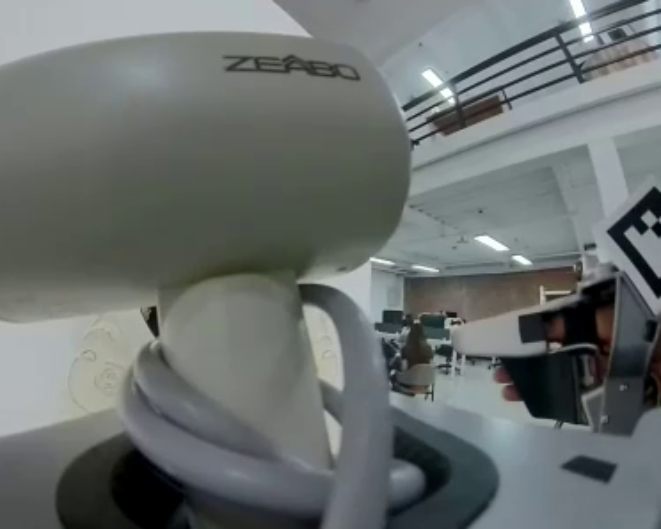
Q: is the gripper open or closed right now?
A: I can't tell for sure, since only part of the gripper shows at the right edge.
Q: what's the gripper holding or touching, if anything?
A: Nothing is visibly held in the gripper at the right edge of the frame.
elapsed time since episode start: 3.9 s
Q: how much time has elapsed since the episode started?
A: 3.9 s have elapsed since the episode started.
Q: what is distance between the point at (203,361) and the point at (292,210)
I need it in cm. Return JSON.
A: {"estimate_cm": 5}
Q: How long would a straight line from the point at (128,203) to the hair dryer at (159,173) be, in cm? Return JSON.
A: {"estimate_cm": 1}
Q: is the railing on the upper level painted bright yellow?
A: No, the railing is black.
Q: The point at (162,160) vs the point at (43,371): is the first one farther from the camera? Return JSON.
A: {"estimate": false}
